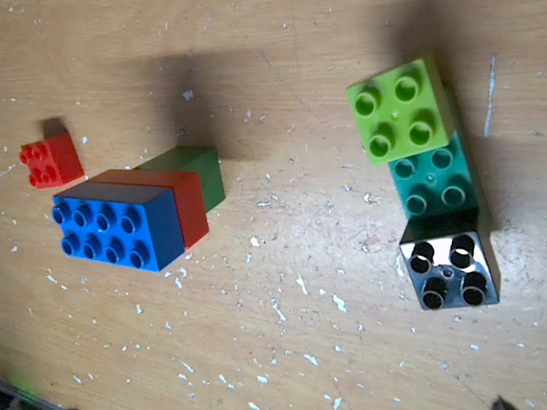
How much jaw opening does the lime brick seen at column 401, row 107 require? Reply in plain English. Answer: I'd estimate 3.3 cm.
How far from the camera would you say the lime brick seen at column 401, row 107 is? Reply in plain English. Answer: The camera is 16.4 cm from the lime brick seen at column 401, row 107.
